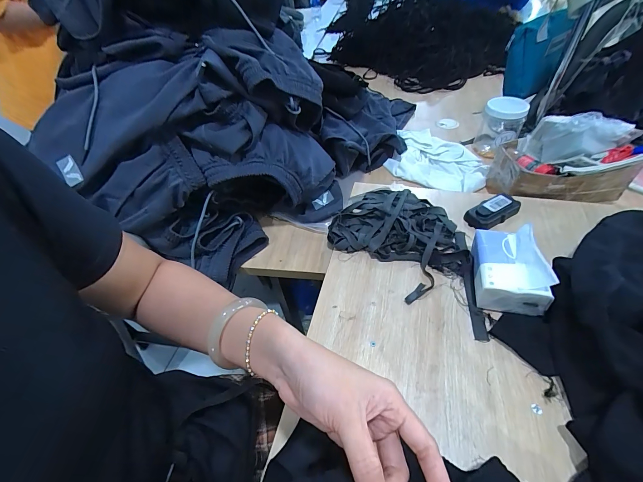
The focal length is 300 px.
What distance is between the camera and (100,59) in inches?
21.77

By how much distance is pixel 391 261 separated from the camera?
1.727 ft

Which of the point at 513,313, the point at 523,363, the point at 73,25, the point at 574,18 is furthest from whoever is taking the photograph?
the point at 574,18

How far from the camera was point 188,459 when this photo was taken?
29.4cm

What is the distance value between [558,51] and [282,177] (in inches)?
29.29

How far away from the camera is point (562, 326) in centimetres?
38.2

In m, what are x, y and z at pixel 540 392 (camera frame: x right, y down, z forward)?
(0.273, 0.189, 0.368)

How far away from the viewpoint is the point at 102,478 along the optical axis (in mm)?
212

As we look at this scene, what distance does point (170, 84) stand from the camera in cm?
50.9

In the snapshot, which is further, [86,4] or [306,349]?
[86,4]

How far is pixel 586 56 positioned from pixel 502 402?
80.1cm

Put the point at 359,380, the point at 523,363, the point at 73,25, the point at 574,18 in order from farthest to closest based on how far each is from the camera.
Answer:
the point at 574,18 > the point at 73,25 > the point at 523,363 > the point at 359,380

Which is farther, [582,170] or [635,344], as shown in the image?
[582,170]

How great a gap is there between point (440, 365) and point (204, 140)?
52.0 centimetres

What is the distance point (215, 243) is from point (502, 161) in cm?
62.1

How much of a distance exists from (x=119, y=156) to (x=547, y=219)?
0.774m

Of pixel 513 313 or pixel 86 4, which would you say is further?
pixel 86 4

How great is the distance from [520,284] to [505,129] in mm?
511

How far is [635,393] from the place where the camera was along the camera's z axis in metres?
0.294

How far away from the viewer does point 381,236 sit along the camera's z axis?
1.738 ft

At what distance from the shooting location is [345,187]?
76.9 cm

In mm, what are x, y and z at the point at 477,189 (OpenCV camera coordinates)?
(358, -119, 678)

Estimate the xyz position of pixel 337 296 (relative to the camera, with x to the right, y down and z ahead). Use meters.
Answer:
(0.026, 0.092, 0.483)
